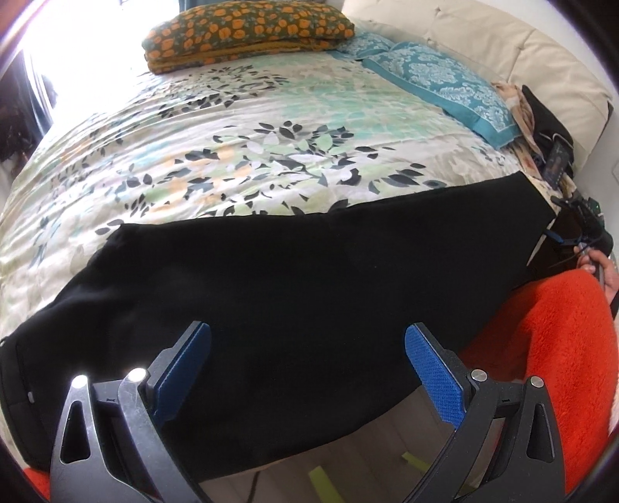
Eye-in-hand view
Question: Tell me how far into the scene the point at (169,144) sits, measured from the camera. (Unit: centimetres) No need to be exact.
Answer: 34

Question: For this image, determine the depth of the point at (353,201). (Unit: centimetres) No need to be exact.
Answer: 28

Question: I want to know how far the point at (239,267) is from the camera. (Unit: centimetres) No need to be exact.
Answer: 21

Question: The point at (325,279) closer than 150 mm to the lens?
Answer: No

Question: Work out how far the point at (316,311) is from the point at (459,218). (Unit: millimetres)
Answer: 240

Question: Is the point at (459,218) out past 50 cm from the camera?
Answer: No

